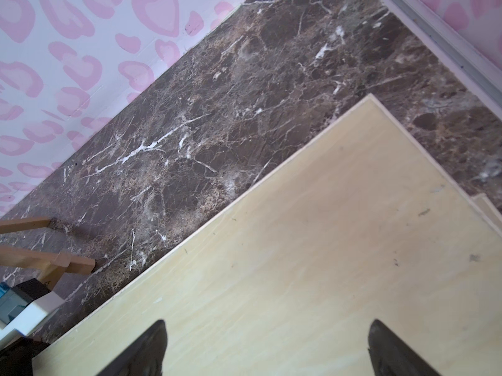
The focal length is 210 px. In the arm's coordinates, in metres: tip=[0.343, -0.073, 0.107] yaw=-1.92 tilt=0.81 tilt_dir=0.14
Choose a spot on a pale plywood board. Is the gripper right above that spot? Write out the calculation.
Pale plywood board: at (348, 242)
Spot straight below the gripper: (317, 277)
Gap right in the picture ≈ 0.027 m
Gap up in the picture ≈ 0.028 m
Picture right, in the arm's axes = (cos(yaw), sin(yaw)) = (cos(-1.92), sin(-1.92)) = (-0.342, -0.940)
Picture up, in the arm's axes = (-sin(yaw), cos(yaw)) = (0.940, -0.342)
Move = gap right × picture right + gap up × picture up = 0.027 × (-0.342, -0.940) + 0.028 × (0.940, -0.342) = (0.017, -0.035) m
Target = tip + move = (0.343, -0.073) + (0.017, -0.035) = (0.360, -0.108) m
Distance to move = √(0.017² + (-0.035)²) = 0.039 m
Lined up (within 0.02 m)? 0.039 ≥ 0.02, so no
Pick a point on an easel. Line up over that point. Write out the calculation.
Easel: at (55, 264)
Spot straight below the gripper: (317, 277)
Gap right in the picture ≈ -0.335 m
Gap up in the picture ≈ -0.002 m
Picture right, in the arm's axes = (cos(yaw), sin(yaw)) = (cos(-1.92), sin(-1.92)) = (-0.342, -0.940)
Picture up, in the arm's axes = (-sin(yaw), cos(yaw)) = (0.940, -0.342)
Move = gap right × picture right + gap up × picture up = -0.335 × (-0.342, -0.940) + (-0.002) × (0.940, -0.342) = (0.113, 0.316) m
Target = tip + move = (0.343, -0.073) + (0.113, 0.316) = (0.456, 0.243) m
Distance to move = √(0.113² + 0.316²) = 0.336 m
Already lined up (within 0.02 m)? 0.336 ≥ 0.02, so no
